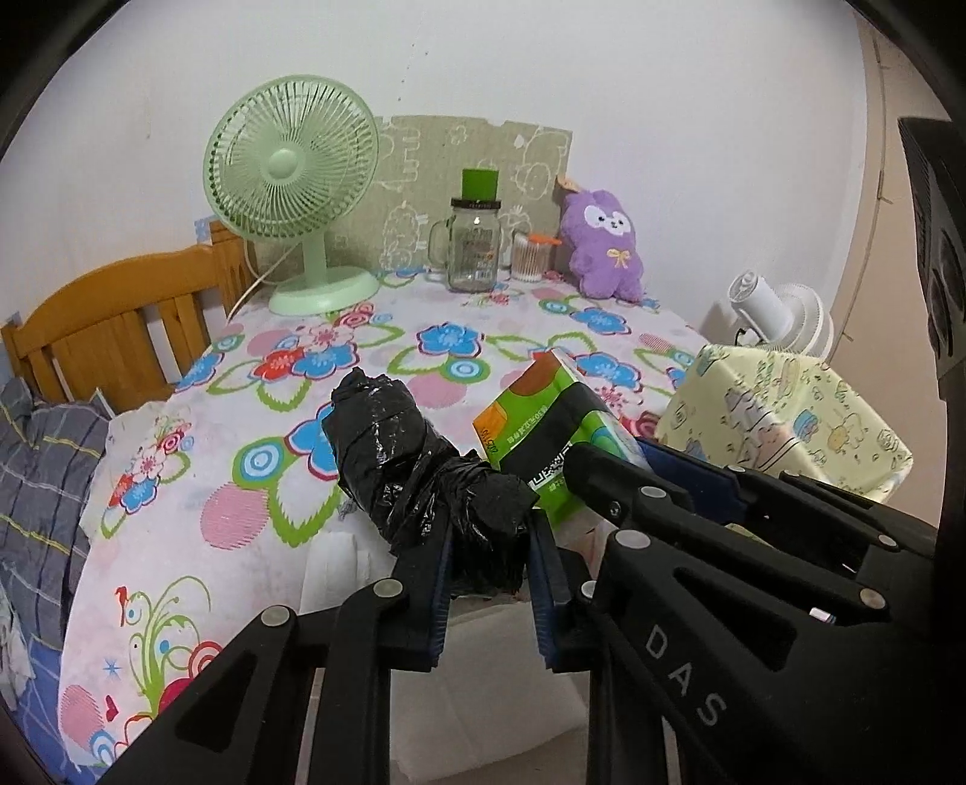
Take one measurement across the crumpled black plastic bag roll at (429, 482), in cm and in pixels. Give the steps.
Actual span ≈ 4.3 cm
Opposite edges: (384, 538), (457, 449)
Span in the image = √((457 − 384)² + (538 − 449)²) = 115 px
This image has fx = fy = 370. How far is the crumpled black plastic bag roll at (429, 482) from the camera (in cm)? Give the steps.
Depth = focal length × actual span ÷ span in the image = 370 × 4.3 ÷ 115 = 13.8 cm
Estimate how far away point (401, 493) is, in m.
0.125
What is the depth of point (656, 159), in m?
0.539
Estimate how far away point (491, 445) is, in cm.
16.5
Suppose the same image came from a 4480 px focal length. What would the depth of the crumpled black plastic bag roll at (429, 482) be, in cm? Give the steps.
Depth = focal length × actual span ÷ span in the image = 4480 × 4.3 ÷ 115 = 167.5 cm
